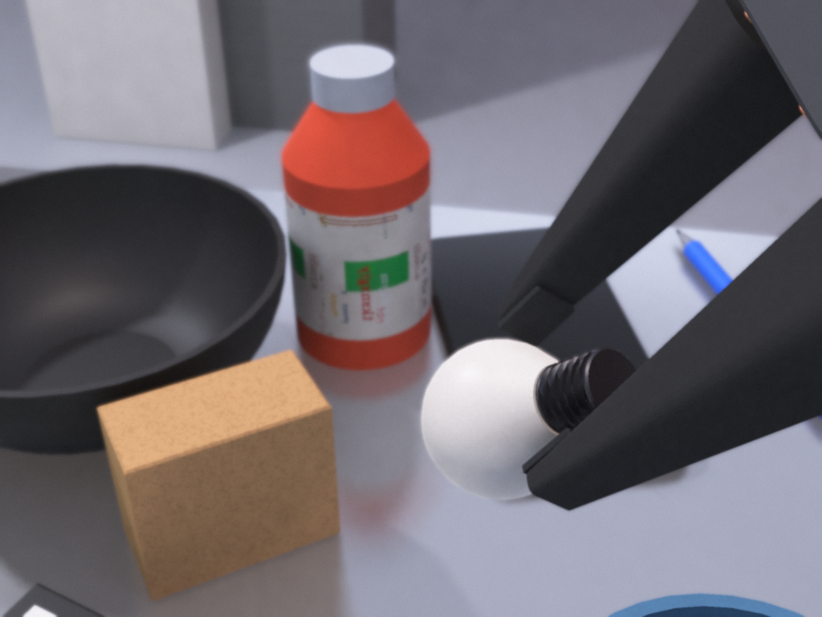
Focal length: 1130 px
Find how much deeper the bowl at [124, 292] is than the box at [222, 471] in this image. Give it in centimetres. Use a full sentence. Along the optical axis, the bowl at [124, 292] is offset behind the box at [222, 471] by 13.7 cm.
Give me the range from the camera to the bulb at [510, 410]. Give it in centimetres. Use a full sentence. In camera coordinates, the bulb at [510, 410] has a depth of 25.0 cm.
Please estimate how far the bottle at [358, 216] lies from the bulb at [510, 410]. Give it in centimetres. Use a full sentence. The distance of the bottle at [358, 216] from the bulb at [510, 410] is about 16.9 cm.
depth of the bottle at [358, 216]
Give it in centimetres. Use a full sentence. Seen from the camera, the bottle at [358, 216] lies at a depth of 40.5 cm.
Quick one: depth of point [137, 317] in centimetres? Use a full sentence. Measured from the camera, point [137, 317] is 46.7 cm away.
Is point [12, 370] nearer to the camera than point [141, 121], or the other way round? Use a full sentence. Out of point [141, 121] and point [12, 370], closest to the camera is point [12, 370].
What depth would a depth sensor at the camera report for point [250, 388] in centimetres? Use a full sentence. Relative to the camera, point [250, 388] sits at a depth of 34.9 cm.
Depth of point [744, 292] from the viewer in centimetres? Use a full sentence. From the lens, point [744, 292] is about 20.0 cm away.
